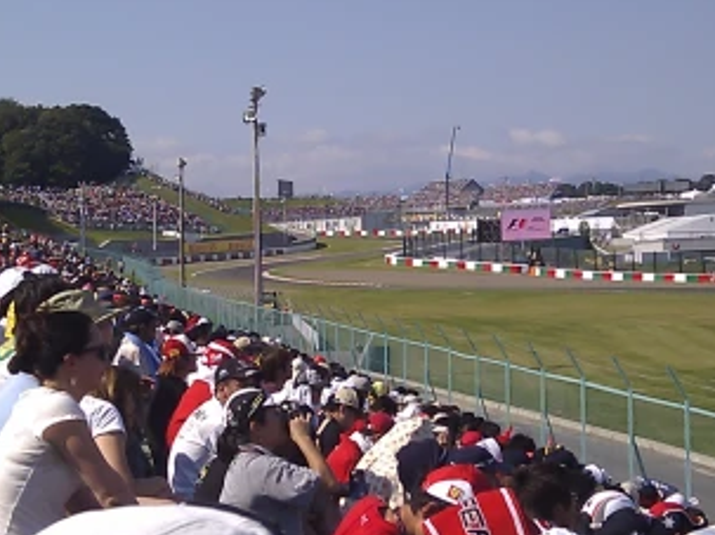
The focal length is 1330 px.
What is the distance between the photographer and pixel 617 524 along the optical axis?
681cm

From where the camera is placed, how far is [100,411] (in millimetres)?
4672

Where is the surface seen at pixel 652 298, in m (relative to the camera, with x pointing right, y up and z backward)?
(12.94, -1.33, -58.65)

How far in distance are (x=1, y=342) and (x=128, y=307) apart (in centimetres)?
642

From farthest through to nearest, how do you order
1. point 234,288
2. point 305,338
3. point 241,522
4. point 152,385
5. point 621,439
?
point 234,288 > point 305,338 > point 621,439 > point 152,385 > point 241,522

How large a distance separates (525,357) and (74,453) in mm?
31873

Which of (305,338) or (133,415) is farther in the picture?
(305,338)

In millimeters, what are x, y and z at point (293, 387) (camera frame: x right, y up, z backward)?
(-557, -1043, -11617)

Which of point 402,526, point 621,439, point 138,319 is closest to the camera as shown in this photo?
point 402,526

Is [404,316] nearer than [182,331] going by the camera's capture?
No

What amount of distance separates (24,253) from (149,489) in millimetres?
20603

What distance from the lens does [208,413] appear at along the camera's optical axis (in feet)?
22.7

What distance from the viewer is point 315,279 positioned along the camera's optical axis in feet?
249

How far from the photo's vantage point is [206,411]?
697 cm

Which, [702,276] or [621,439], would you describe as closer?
[621,439]

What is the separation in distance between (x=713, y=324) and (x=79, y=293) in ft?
137

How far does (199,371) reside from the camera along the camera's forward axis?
30.7 feet

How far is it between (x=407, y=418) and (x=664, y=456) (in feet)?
39.1

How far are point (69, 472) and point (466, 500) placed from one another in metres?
1.57

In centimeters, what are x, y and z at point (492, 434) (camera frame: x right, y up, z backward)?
(112, -140, -1121)

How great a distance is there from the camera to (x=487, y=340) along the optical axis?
1539 inches

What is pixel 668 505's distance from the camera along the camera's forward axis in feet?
28.9

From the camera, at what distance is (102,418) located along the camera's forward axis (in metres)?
4.63
